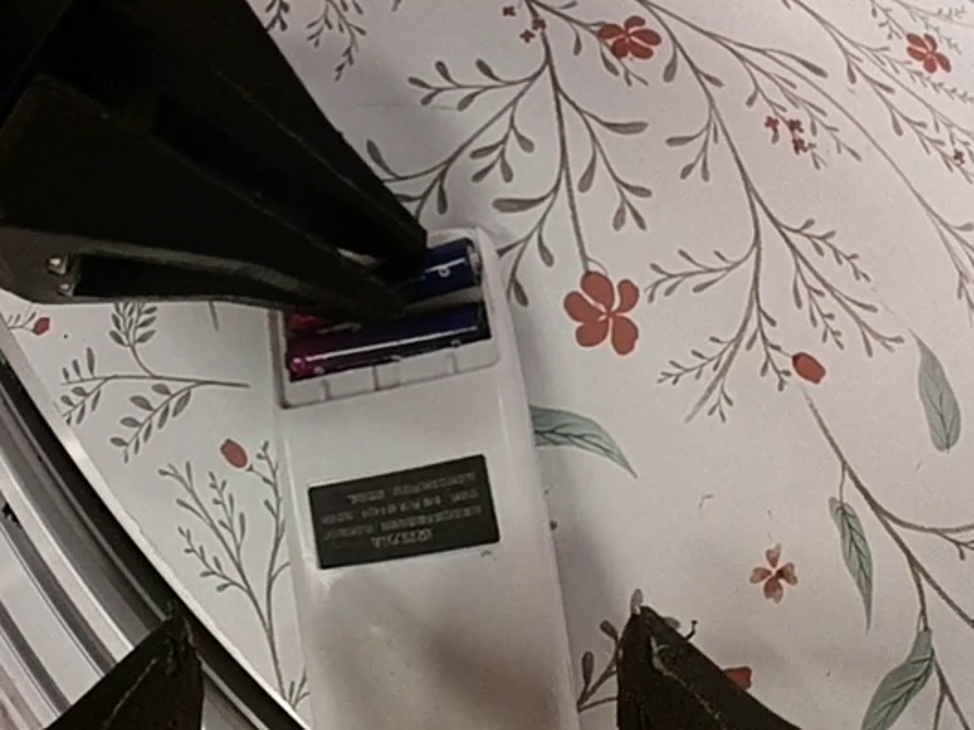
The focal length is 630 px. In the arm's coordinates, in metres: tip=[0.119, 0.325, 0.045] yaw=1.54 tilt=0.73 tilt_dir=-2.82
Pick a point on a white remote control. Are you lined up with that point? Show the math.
White remote control: at (422, 553)
Where the gripper would land, going straight down: (437, 622)
Offset right in the picture ≈ -0.002 m
Offset up in the picture ≈ 0.014 m
Picture right, in the arm's axes = (cos(yaw), sin(yaw)) = (cos(1.54), sin(1.54)) = (0.031, 1.000)
Picture up, in the arm's axes = (-sin(yaw), cos(yaw)) = (-1.000, 0.031)
Move = offset right × picture right + offset up × picture up = -0.002 × (0.031, 1.000) + 0.014 × (-1.000, 0.031) = (-0.014, -0.002) m
New position = tip + move = (0.119, 0.325) + (-0.014, -0.002) = (0.105, 0.323) m
Distance to move = √((-0.014)² + (-0.002)²) = 0.014 m
Lined up (within 0.02 m)? 0.014 < 0.02, so yes
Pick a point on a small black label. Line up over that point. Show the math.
Small black label: at (422, 510)
Where the gripper would land, going straight down: (437, 622)
Offset right in the picture ≈ -0.003 m
Offset up in the picture ≈ 0.022 m
Picture right, in the arm's axes = (cos(yaw), sin(yaw)) = (cos(1.54), sin(1.54)) = (0.031, 1.000)
Picture up, in the arm's axes = (-sin(yaw), cos(yaw)) = (-1.000, 0.031)
Move = offset right × picture right + offset up × picture up = -0.003 × (0.031, 1.000) + 0.022 × (-1.000, 0.031) = (-0.022, -0.002) m
New position = tip + move = (0.119, 0.325) + (-0.022, -0.002) = (0.097, 0.323) m
Distance to move = √((-0.022)² + (-0.002)²) = 0.022 m
Lined up already (within 0.02 m)? 0.022 ≥ 0.02, so no
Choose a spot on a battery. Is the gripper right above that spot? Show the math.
Battery: at (402, 340)
Where the gripper would land, going straight down: (437, 622)
Offset right in the picture ≈ -0.007 m
Offset up in the picture ≈ 0.056 m
Picture right, in the arm's axes = (cos(yaw), sin(yaw)) = (cos(1.54), sin(1.54)) = (0.031, 1.000)
Picture up, in the arm's axes = (-sin(yaw), cos(yaw)) = (-1.000, 0.031)
Move = offset right × picture right + offset up × picture up = -0.007 × (0.031, 1.000) + 0.056 × (-1.000, 0.031) = (-0.056, -0.005) m
New position = tip + move = (0.119, 0.325) + (-0.056, -0.005) = (0.063, 0.320) m
Distance to move = √((-0.056)² + (-0.005)²) = 0.056 m
Lined up (within 0.02 m)? 0.056 ≥ 0.02, so no
